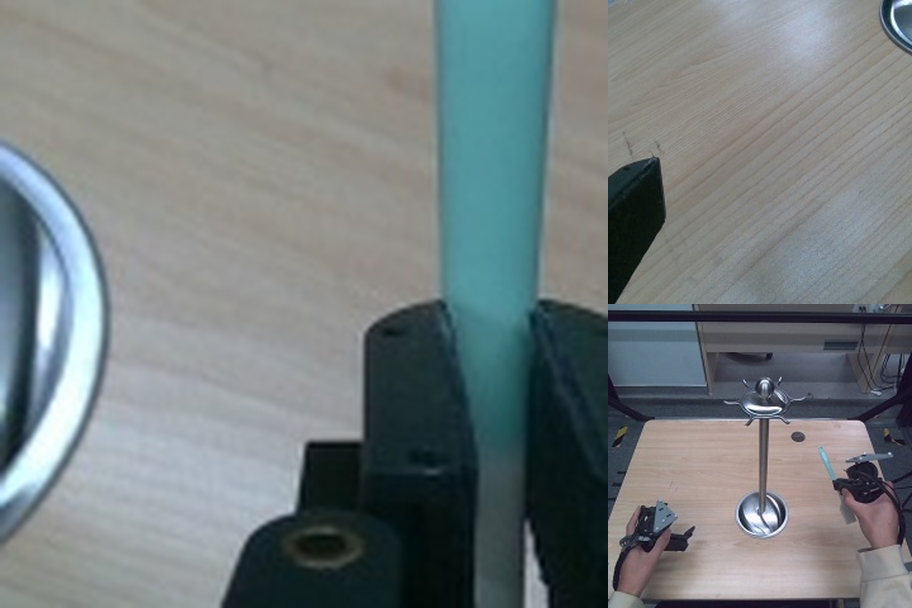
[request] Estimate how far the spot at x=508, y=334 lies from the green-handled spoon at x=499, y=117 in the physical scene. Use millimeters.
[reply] 22 millimetres.
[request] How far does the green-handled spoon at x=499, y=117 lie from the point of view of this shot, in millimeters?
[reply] 87 millimetres.
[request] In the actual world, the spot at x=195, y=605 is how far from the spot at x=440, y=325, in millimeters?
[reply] 155 millimetres.
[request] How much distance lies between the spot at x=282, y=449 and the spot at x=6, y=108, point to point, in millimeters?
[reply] 139 millimetres.
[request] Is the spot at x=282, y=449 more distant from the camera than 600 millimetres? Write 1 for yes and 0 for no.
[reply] 0
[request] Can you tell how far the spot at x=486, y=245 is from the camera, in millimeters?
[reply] 93 millimetres.
